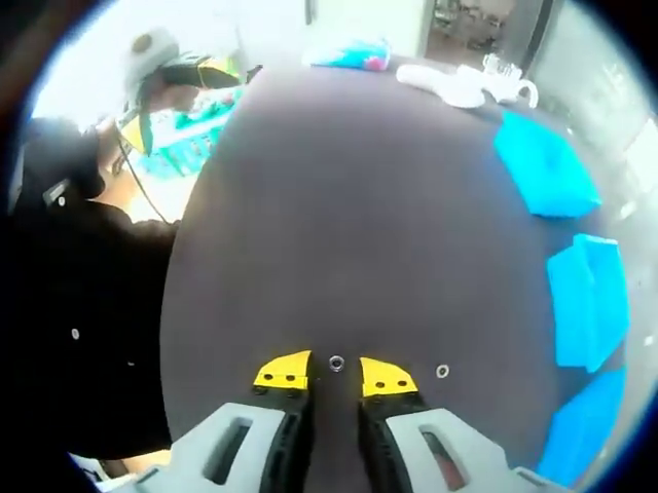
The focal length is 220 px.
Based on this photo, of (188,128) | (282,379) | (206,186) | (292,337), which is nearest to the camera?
(282,379)

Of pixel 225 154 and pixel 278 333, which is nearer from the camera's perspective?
pixel 278 333

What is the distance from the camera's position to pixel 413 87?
0.243 metres

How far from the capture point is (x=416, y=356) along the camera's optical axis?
123 millimetres

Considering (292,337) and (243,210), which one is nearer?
(292,337)

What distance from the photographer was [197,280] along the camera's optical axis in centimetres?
14.2

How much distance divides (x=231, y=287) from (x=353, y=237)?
0.094 m

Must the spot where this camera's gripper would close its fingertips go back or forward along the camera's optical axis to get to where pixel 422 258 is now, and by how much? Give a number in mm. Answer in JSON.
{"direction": "forward", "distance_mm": 20}

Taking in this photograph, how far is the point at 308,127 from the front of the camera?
7.87 inches

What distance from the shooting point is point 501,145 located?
7.20 inches

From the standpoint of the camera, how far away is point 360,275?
0.470 ft

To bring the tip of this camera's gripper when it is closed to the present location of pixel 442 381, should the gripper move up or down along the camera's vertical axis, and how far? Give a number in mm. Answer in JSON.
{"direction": "down", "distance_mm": 30}

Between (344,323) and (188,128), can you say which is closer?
(344,323)

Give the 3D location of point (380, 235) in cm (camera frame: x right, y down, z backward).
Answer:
(2.9, -1.3, -15.4)

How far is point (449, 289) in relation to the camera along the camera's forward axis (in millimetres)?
139

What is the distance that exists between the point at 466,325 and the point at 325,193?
145mm

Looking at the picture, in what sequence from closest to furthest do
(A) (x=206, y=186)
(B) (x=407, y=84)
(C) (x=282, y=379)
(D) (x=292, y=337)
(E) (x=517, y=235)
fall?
(C) (x=282, y=379)
(D) (x=292, y=337)
(E) (x=517, y=235)
(A) (x=206, y=186)
(B) (x=407, y=84)

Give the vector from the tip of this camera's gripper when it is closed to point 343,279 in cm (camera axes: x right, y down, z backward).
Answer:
(-0.9, -3.8, -1.5)

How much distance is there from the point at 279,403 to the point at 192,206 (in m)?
0.185

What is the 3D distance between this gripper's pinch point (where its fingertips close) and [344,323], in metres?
0.015

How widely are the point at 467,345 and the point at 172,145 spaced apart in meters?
1.472

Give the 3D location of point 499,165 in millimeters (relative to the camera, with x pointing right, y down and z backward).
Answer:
(181, -100, -186)

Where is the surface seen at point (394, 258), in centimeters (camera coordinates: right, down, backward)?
(3.7, 0.3, -14.7)

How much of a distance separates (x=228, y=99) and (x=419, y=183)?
1366mm

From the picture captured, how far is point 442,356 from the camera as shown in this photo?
0.122 metres

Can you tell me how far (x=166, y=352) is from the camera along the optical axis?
0.120 meters

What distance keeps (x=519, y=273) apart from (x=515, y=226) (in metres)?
0.048
